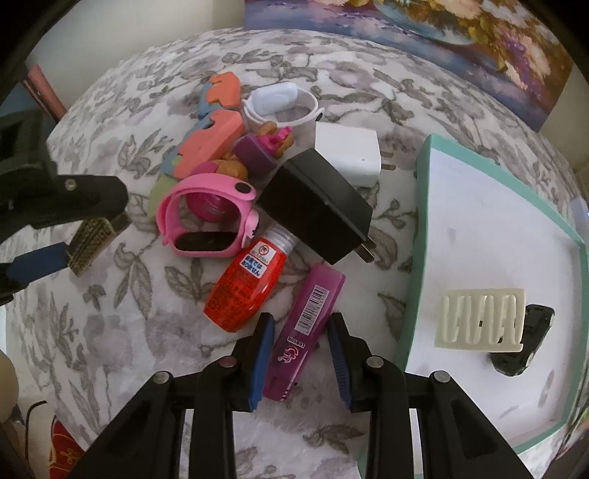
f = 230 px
How much deeper does the spot at (320, 74) sit in the image than the spot at (165, 162)? Reply in plain English.
Answer: The depth gap between the spot at (165, 162) and the farther spot at (320, 74) is 4.7 cm.
depth from camera for the spot at (396, 236)
Reply in plain English.
Answer: The spot at (396, 236) lies at roughly 13.6 cm from the camera.
How much more remote from the camera is the spot at (390, 273) than the spot at (338, 202)? Reply in plain English.
Answer: Depth-wise, the spot at (390, 273) exceeds the spot at (338, 202) by 3.0 cm.
Depth of the spot at (306, 436) from the viewer? Reply in plain English.
Answer: The camera depth at the spot at (306, 436) is 10.5 cm.
please estimate depth for the spot at (418, 252)
Reply in plain English.
Answer: Relative to the camera, the spot at (418, 252) sits at a depth of 11.8 cm.
